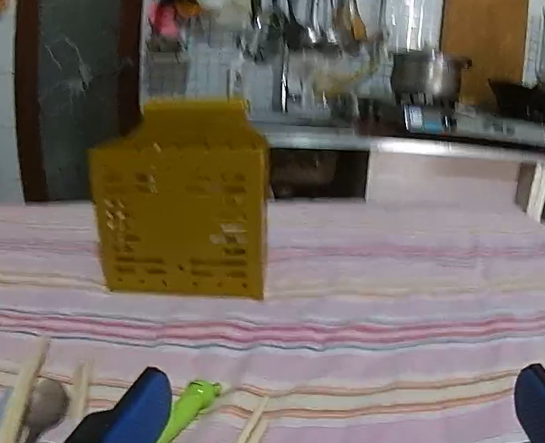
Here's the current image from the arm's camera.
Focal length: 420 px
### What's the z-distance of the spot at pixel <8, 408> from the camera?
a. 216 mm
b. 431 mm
a. 216 mm

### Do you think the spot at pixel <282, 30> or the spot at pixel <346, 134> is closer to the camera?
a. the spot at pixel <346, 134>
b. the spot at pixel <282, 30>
a. the spot at pixel <346, 134>

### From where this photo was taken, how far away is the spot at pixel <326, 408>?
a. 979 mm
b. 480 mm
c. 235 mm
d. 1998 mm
c. 235 mm

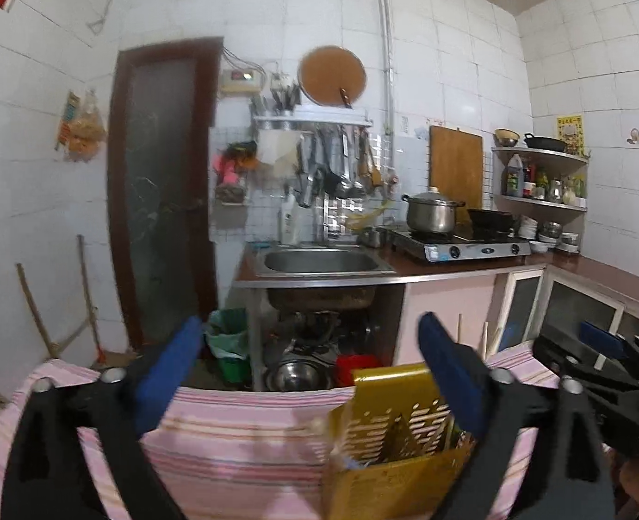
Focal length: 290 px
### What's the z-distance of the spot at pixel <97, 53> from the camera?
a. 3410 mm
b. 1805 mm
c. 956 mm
c. 956 mm

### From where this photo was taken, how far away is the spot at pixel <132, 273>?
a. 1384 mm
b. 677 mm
a. 1384 mm

